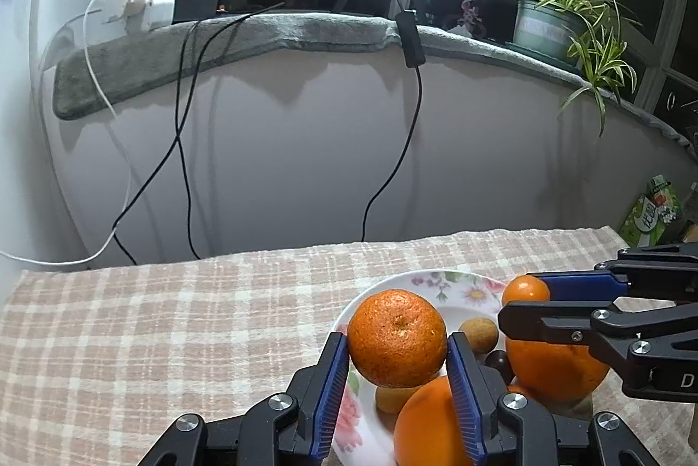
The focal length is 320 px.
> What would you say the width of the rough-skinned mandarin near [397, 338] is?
0.036m
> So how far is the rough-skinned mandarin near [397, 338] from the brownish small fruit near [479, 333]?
0.117m
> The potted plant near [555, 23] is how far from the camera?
0.366m
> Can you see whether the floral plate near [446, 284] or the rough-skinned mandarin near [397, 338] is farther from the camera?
The floral plate
